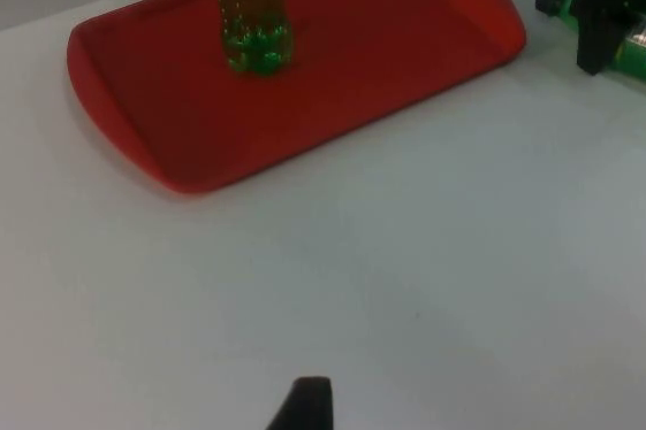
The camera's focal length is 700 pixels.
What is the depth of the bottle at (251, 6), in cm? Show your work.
Actual size ≈ 5.1 cm
Edges: (221, 10), (283, 2)
Apparent size = √((283 - 221)² + (10 - 2)²) = 63 px
Depth = focal length · actual size / apparent size = 700 · 5.1 / 63 = 56.7 cm
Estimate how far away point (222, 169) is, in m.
0.538
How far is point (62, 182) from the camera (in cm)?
53.9
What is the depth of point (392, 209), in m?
0.517
